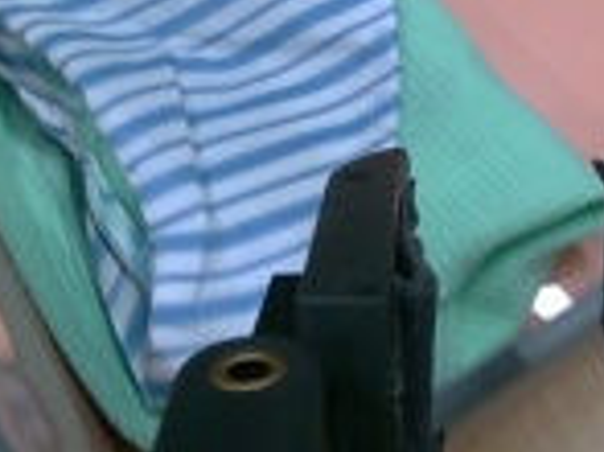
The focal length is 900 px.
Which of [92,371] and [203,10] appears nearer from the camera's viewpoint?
[92,371]

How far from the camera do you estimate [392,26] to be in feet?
0.73

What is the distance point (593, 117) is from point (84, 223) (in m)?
0.14

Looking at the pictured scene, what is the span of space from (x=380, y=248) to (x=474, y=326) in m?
0.14

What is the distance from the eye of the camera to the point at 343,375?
0.243ft

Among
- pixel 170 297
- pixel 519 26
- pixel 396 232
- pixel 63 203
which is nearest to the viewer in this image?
pixel 396 232

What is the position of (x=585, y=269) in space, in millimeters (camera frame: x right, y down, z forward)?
(71, 11, 219)

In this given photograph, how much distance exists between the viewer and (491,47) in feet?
0.84

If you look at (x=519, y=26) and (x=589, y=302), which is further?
(x=519, y=26)

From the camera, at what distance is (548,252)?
21.0cm

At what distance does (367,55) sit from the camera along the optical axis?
0.22 metres

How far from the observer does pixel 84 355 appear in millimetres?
215

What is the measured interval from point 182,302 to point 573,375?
0.309ft

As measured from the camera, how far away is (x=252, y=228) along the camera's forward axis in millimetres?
213

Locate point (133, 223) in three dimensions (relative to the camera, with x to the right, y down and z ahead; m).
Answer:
(-0.038, -0.001, 0.218)

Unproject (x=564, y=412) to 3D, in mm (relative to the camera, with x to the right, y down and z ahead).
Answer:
(63, 45, 210)

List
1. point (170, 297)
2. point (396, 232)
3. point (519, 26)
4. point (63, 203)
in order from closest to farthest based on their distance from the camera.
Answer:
point (396, 232) < point (170, 297) < point (63, 203) < point (519, 26)

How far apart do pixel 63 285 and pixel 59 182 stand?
0.090ft

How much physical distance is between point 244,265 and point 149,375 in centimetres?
3.1

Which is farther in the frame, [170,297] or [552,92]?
[552,92]

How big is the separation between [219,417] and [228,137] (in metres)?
0.16

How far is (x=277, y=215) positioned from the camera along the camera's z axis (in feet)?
0.70

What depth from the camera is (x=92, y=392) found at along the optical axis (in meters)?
0.21
